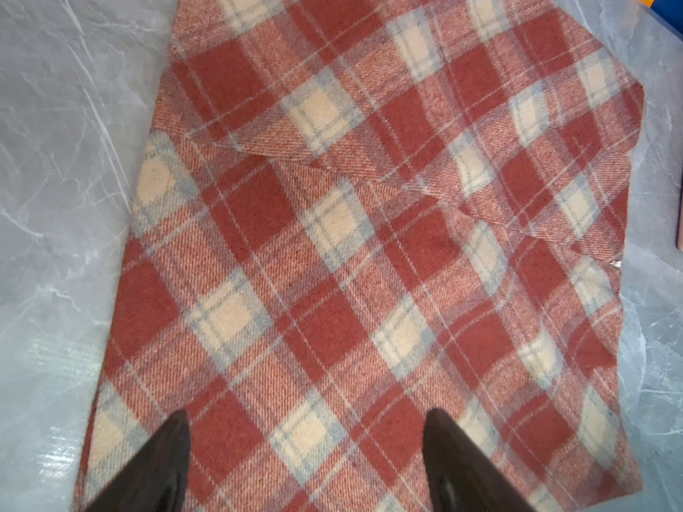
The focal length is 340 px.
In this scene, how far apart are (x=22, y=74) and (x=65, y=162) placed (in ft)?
0.167

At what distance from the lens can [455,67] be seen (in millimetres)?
284

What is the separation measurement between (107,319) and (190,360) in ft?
0.173

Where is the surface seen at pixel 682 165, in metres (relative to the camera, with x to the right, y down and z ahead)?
(0.379, -0.097, 0.419)

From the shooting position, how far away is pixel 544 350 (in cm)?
30.5

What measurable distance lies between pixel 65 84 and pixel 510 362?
358mm

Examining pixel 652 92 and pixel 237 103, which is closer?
pixel 237 103

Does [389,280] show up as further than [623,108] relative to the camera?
No

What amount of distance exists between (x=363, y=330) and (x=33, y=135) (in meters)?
0.233

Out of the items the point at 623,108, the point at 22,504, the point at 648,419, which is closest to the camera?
the point at 22,504

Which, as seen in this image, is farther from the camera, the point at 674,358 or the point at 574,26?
the point at 674,358

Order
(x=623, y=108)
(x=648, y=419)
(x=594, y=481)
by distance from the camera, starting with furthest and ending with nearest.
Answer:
(x=648, y=419), (x=623, y=108), (x=594, y=481)

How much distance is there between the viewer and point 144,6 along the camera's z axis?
0.642ft

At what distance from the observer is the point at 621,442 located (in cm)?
34.0

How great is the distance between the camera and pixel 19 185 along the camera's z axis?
172mm

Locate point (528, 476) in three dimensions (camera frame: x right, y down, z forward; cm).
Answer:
(14.4, 16.0, 29.4)

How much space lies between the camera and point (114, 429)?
19.3 cm

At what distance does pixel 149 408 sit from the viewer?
0.201 m

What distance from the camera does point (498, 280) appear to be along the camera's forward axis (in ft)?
0.957

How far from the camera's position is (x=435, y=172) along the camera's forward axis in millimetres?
270

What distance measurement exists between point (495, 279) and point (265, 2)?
26.1 centimetres

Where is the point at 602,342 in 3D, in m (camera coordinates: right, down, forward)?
(0.231, 0.071, 0.336)
